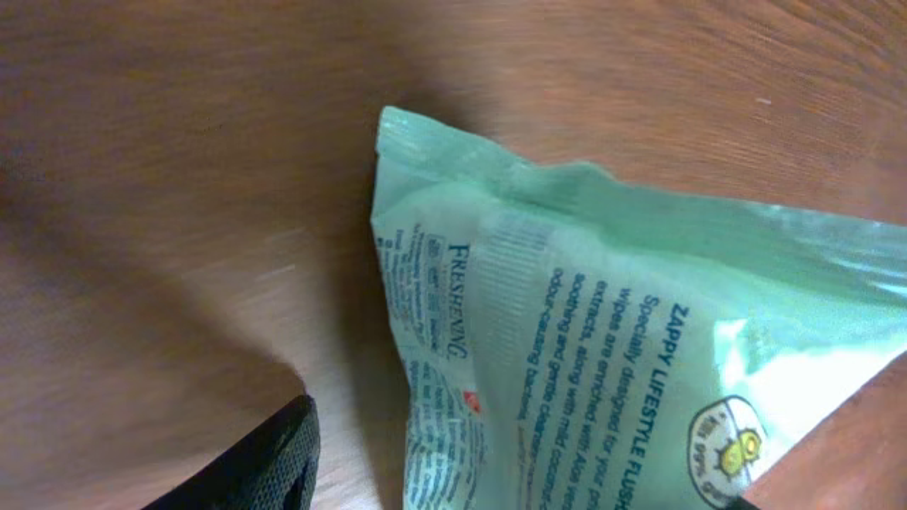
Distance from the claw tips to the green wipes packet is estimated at 2.0 inches.
